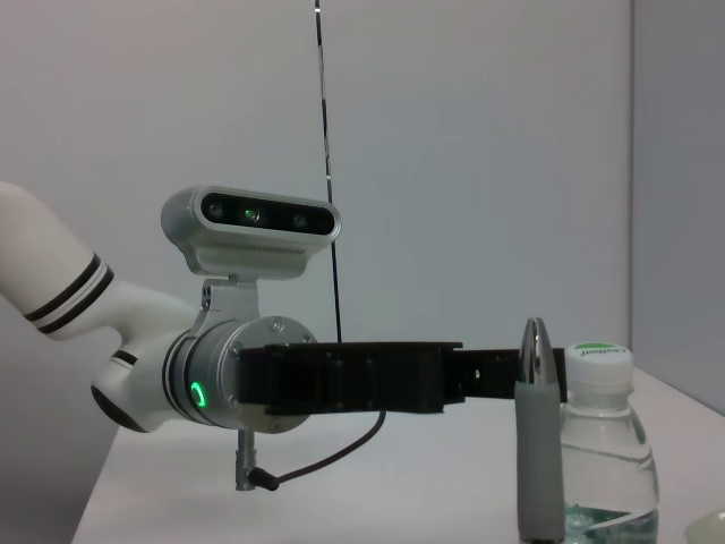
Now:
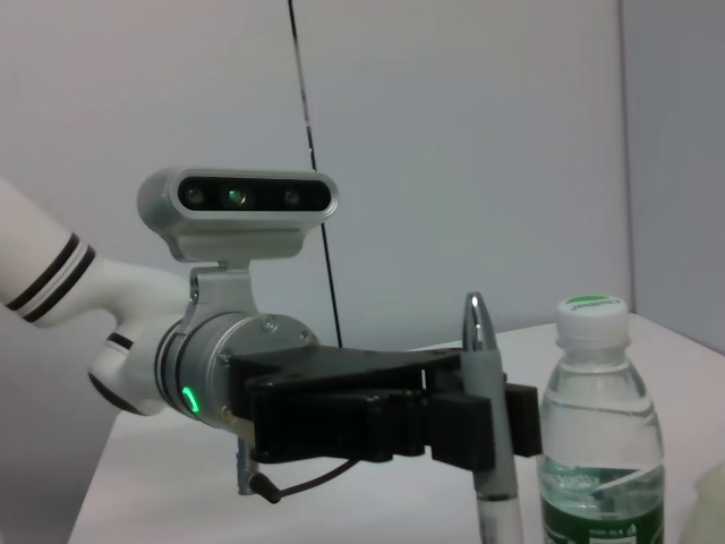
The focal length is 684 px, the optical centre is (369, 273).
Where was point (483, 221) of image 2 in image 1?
[488, 262]
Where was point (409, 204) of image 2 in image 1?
[418, 240]
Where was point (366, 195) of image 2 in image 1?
[377, 229]
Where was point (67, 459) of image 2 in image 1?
[63, 468]
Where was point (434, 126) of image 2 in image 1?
[448, 167]
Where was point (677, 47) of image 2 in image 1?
[687, 109]
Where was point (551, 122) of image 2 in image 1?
[560, 172]
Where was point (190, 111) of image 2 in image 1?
[214, 137]
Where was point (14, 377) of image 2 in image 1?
[18, 383]
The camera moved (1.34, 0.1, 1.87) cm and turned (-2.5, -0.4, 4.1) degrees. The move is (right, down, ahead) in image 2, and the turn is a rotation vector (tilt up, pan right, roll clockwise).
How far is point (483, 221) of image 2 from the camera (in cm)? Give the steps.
In image 1: (488, 262)
Lens distortion: small
With the camera's turn undone = (488, 262) rotated by (2.5, 0.4, -4.1) degrees = (491, 223)
Disparity in x = 491 - 483 = 8 px, too small to triangulate
Depth by eye ≈ 78.6 cm
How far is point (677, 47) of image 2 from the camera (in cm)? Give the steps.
In image 1: (687, 109)
Lens distortion: small
With the camera's turn undone = (687, 109) rotated by (2.5, 0.4, -4.1) degrees = (683, 54)
Disparity in y = 54 - 47 = 7 px, too small to triangulate
Depth by eye ≈ 65.9 cm
